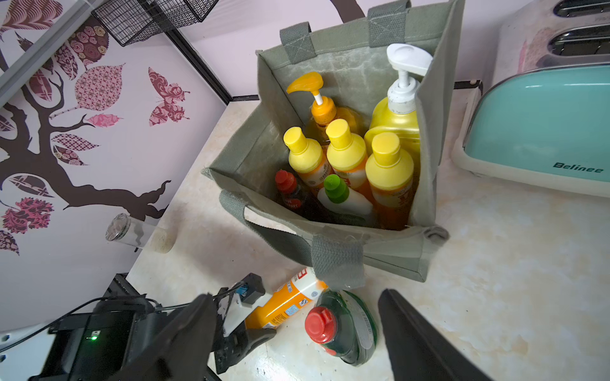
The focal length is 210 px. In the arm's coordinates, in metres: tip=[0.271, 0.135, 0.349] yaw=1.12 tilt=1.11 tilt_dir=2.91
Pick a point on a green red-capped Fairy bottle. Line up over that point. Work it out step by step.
Green red-capped Fairy bottle: at (343, 326)
Going straight down, the gripper lands at: (382, 332)
Gap right in the picture: about -0.025 m
Gap up in the picture: about 0.001 m
Picture right, in the arm's axes = (cos(yaw), sin(yaw)) = (cos(1.12), sin(1.12)) = (0.436, 0.900)
Picture up, in the arm's axes = (-sin(yaw), cos(yaw)) = (-0.900, 0.436)
Move = gap right * picture right + gap up * picture up = -0.025 * (0.436, 0.900) + 0.001 * (-0.900, 0.436) = (-0.012, -0.022) m
Target = tip + move = (0.271, 0.135) + (-0.012, -0.022) = (0.259, 0.113) m
Length of the move = sqrt((-0.012)^2 + (-0.022)^2) = 0.025 m
Lined up already (within 0.02 m)? 0.025 >= 0.02, so no
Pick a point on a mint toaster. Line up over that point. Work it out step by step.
Mint toaster: at (541, 132)
Going straight down, the gripper lands at: (382, 332)
Gap right in the picture: about 0.253 m
Gap up in the picture: about 0.199 m
Picture right, in the arm's axes = (cos(yaw), sin(yaw)) = (cos(1.12), sin(1.12)) = (0.436, 0.900)
Picture up, in the arm's axes = (-sin(yaw), cos(yaw)) = (-0.900, 0.436)
Move = gap right * picture right + gap up * picture up = 0.253 * (0.436, 0.900) + 0.199 * (-0.900, 0.436) = (-0.069, 0.314) m
Target = tip + move = (0.271, 0.135) + (-0.069, 0.314) = (0.202, 0.449) m
Length of the move = sqrt((-0.069)^2 + 0.314^2) = 0.321 m
Lined up already (within 0.02 m)? 0.321 >= 0.02, so no
